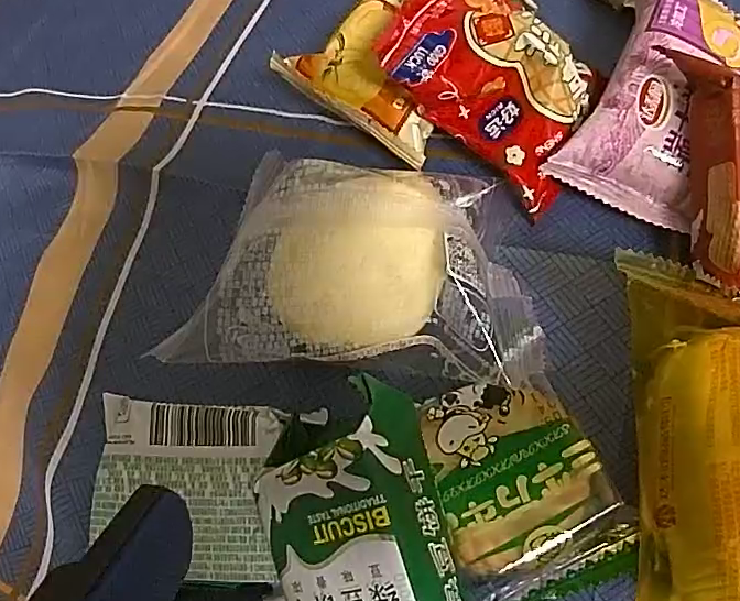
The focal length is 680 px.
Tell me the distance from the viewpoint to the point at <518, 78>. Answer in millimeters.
204 mm.

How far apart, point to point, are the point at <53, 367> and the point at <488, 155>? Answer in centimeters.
About 17.3 cm, straight-line.

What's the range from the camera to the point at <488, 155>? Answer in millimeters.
Maybe 214 mm.

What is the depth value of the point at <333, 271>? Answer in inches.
Approximately 6.9 in.

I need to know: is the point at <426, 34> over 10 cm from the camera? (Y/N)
Y

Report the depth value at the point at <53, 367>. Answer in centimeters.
Estimated at 23.2 cm.

